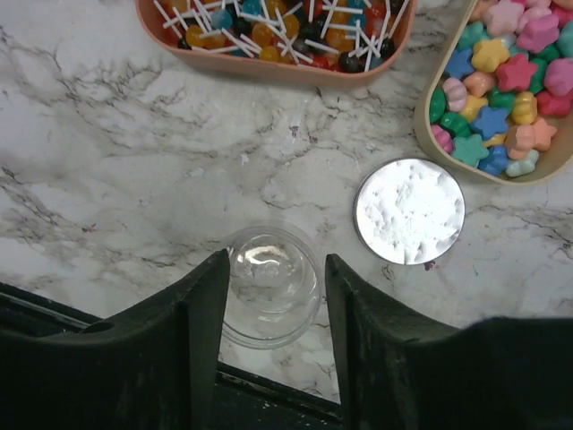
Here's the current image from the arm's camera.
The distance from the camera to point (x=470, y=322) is 28.2 cm.
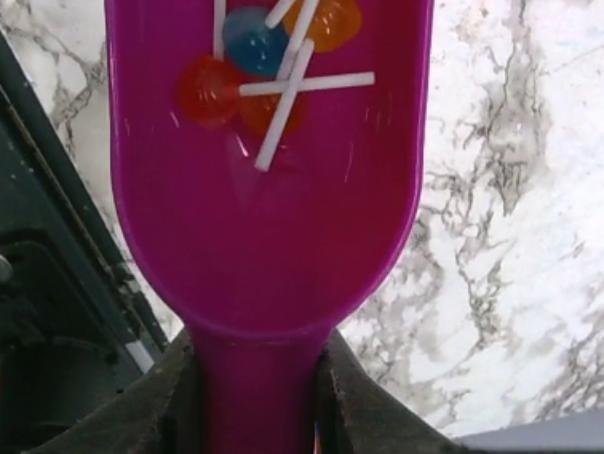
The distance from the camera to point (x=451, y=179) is 32.2 cm.
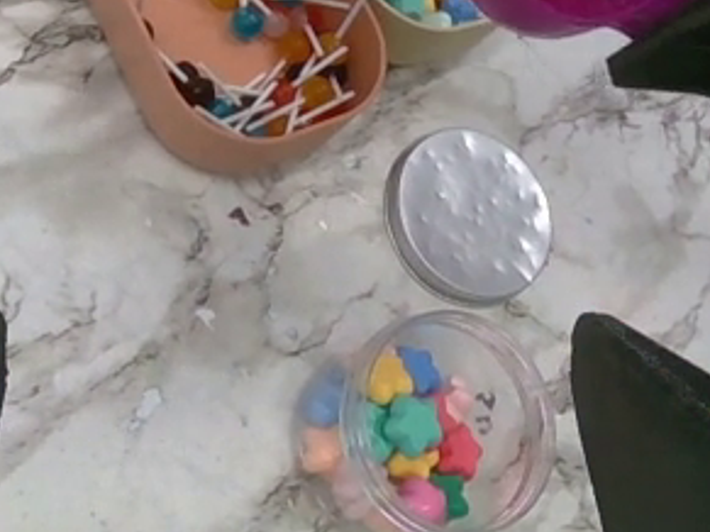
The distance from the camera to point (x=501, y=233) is 44.5 cm.
